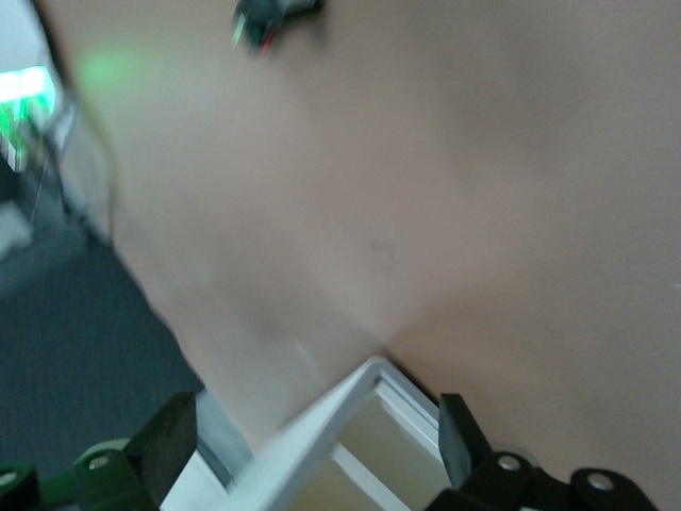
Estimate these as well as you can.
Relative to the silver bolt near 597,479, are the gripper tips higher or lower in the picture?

Higher.

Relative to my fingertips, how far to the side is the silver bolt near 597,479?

7.0 centimetres to the right.

